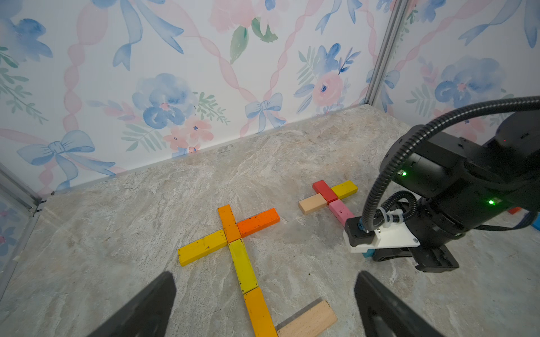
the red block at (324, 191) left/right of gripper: Right.
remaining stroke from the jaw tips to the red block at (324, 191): 32 centimeters.
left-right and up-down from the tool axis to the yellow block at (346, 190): Right 19 centimeters and down 16 centimeters.
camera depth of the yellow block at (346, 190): 46 centimeters.
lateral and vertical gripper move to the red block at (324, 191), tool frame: Right 14 centimeters and down 16 centimeters.
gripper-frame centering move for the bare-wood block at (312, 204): Right 11 centimeters and down 17 centimeters.
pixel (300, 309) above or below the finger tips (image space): Below.
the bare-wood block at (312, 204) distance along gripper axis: 29 centimeters.
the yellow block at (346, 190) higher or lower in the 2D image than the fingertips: Higher.
